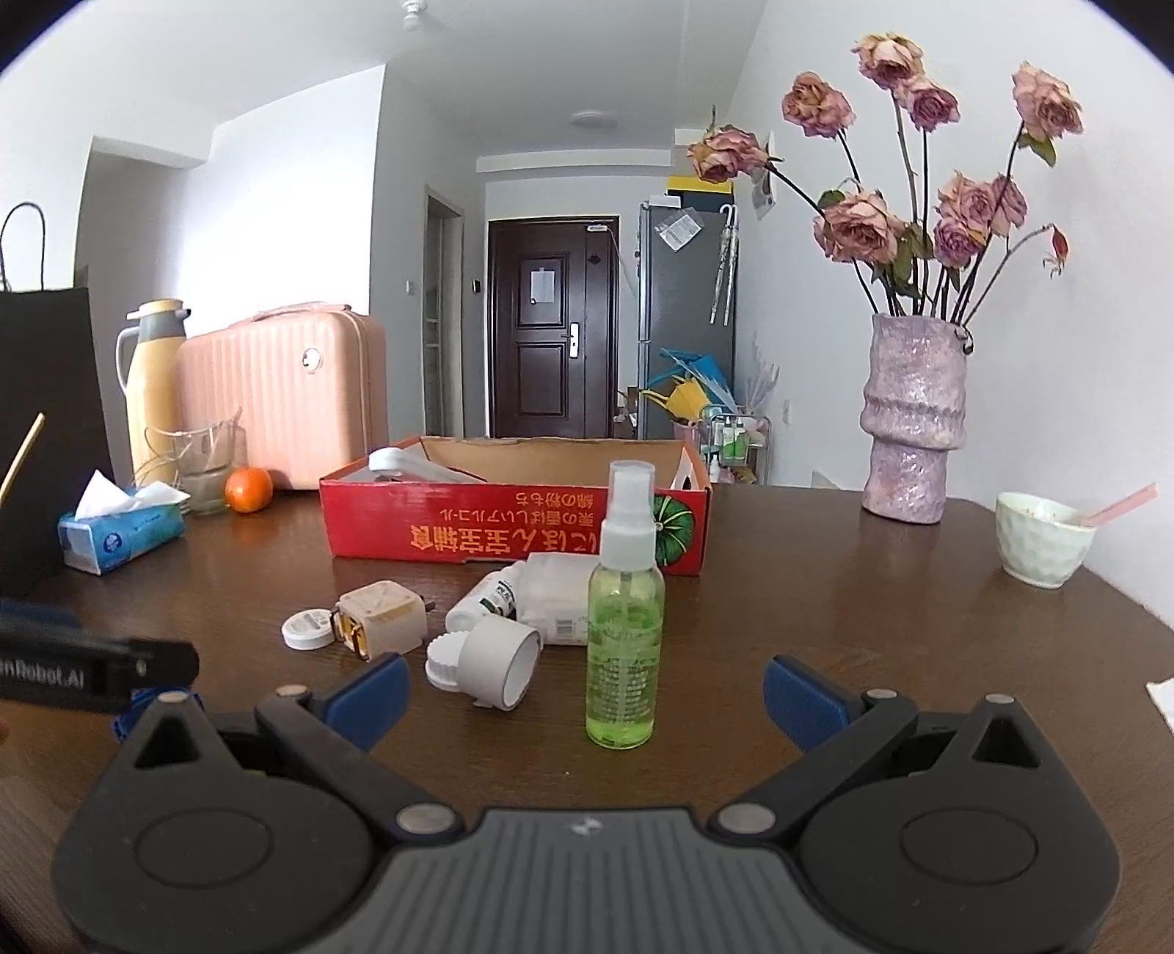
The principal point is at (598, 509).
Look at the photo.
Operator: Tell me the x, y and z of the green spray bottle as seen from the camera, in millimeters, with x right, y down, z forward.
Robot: 14, 24, 213
